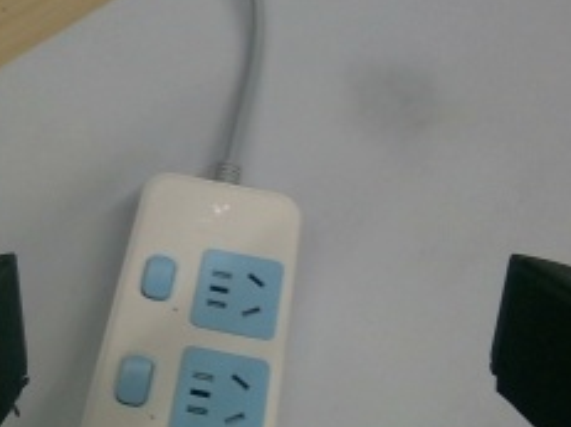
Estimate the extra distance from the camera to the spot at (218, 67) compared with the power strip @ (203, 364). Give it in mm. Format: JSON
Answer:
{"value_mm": 100}
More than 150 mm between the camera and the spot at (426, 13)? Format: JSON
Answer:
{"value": true}
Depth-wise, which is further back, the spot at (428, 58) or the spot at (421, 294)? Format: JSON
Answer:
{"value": "spot at (428, 58)"}
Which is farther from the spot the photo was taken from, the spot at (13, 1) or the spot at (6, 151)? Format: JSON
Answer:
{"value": "spot at (13, 1)"}
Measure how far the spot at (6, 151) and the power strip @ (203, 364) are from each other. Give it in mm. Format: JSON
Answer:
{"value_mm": 150}
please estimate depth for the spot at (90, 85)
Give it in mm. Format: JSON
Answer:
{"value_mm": 279}
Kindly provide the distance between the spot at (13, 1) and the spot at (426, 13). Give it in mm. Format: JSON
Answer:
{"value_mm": 255}
